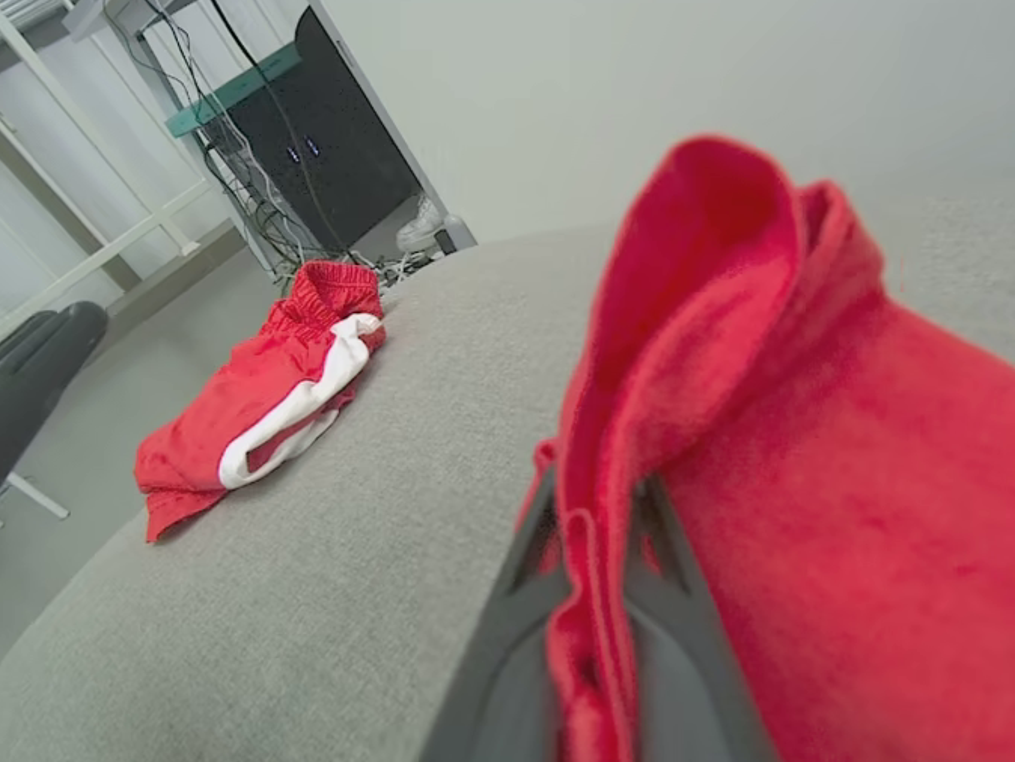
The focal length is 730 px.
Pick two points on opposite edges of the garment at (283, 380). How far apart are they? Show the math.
True span ≈ 23.3 cm
Opposite edges: (146, 532), (375, 280)
Span in the image = √((375 - 146)² + (532 - 280)²) = 341 px
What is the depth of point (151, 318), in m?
2.690
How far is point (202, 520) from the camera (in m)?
0.414
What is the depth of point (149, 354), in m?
2.384
